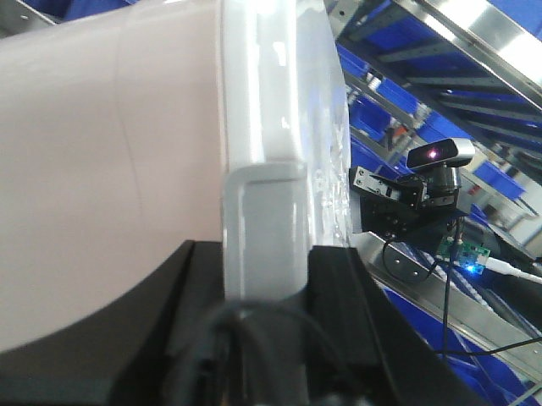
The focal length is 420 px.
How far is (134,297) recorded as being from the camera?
0.08m

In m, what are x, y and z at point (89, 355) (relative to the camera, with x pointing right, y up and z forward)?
(-0.025, -0.024, 0.061)

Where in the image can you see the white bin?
(111, 169)

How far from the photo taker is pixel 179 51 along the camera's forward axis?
0.13 m

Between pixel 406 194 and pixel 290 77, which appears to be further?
pixel 406 194

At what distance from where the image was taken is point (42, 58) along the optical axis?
15.4 centimetres

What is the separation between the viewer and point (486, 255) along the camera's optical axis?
1.623 ft

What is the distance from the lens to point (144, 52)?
0.14m

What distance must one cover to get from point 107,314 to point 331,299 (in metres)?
0.04

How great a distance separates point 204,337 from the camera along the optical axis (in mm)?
78

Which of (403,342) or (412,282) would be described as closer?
(403,342)

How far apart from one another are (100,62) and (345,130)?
0.19 meters

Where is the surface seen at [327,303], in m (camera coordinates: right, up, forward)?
(0.013, -0.023, 0.085)

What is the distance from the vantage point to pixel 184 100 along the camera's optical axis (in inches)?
5.20

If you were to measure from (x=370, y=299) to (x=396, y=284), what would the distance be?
623mm

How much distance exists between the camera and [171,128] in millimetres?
134
